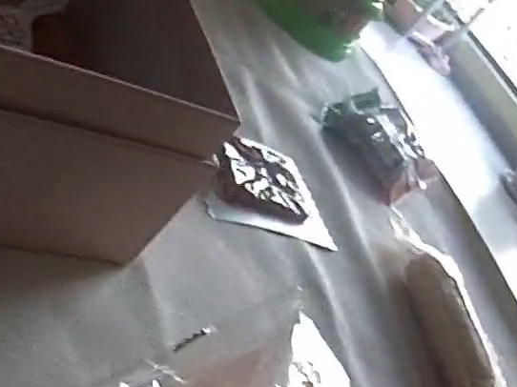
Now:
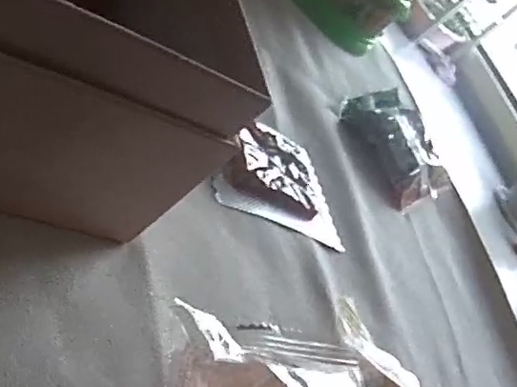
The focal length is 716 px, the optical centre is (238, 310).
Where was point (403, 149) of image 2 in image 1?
[386, 146]
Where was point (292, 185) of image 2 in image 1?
[280, 193]
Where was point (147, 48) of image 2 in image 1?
[122, 89]
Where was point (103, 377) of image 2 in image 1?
[118, 385]
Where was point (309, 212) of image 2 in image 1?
[300, 216]
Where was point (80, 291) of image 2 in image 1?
[90, 310]
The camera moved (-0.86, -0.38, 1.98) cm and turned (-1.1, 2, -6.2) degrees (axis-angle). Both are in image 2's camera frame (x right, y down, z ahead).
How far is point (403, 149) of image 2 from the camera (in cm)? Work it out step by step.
In image 1: (386, 146)
Lens distortion: too large to triangulate
Estimated depth ≈ 39.1 cm
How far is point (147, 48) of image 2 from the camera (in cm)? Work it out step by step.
In image 1: (122, 89)
Lens distortion: too large to triangulate
Estimated depth ≈ 14.8 cm
